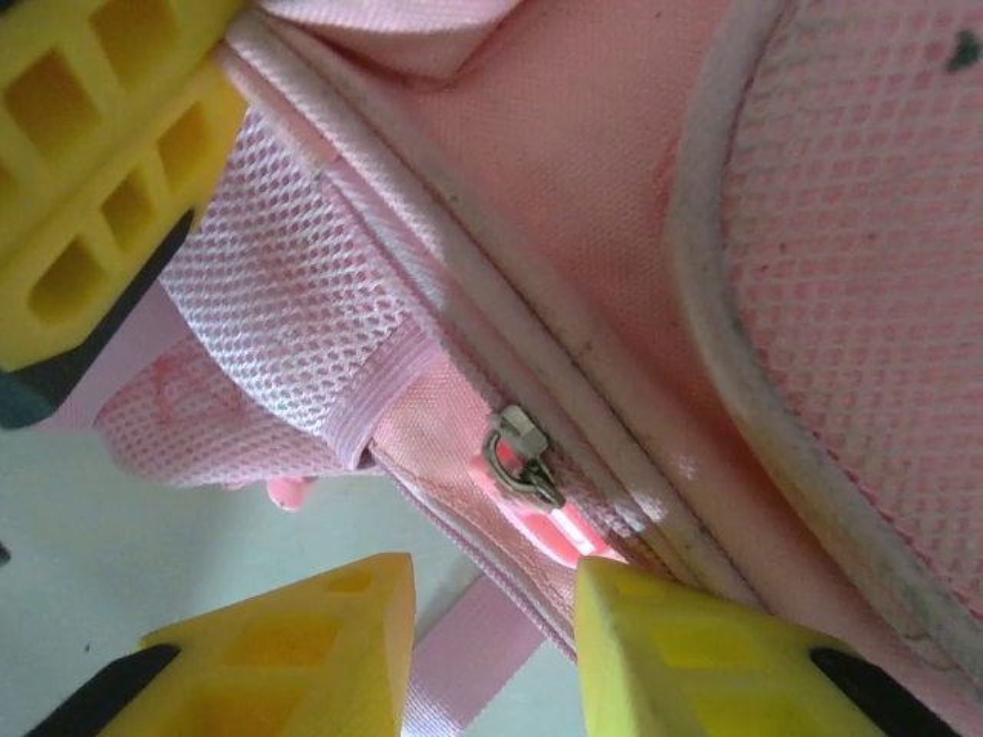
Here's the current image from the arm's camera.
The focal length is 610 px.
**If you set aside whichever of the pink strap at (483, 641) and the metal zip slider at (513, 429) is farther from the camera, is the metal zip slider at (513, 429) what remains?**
yes

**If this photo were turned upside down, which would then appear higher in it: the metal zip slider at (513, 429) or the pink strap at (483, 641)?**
the pink strap

